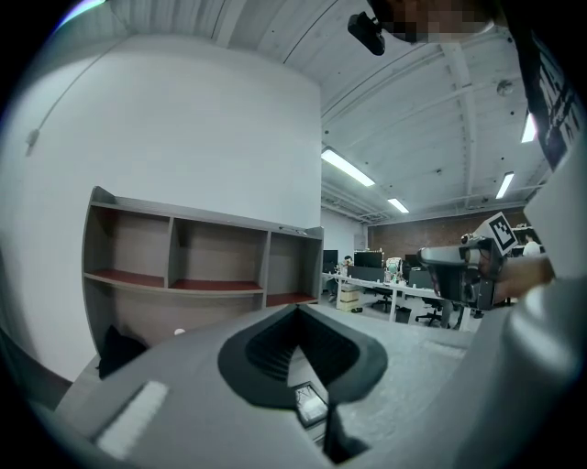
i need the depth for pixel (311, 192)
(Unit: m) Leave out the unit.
0.757

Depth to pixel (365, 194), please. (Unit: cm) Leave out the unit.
326.4

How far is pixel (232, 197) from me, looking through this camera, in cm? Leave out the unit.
52.7

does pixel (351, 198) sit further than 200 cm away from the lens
yes

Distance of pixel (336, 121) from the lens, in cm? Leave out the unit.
145.2

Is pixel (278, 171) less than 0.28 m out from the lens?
no

